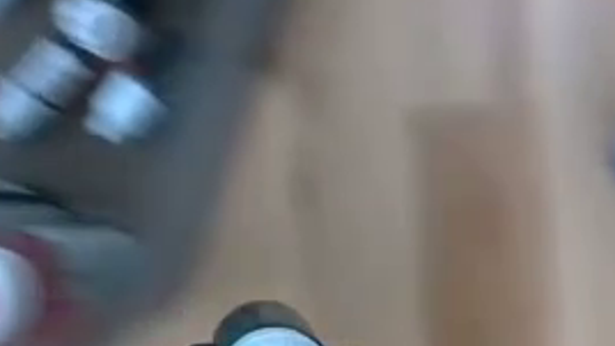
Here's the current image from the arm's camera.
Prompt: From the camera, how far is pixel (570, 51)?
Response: about 26.9 centimetres

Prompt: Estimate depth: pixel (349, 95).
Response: about 28.0 centimetres

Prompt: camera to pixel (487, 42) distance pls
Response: about 27.4 centimetres

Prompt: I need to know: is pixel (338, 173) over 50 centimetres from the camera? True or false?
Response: false

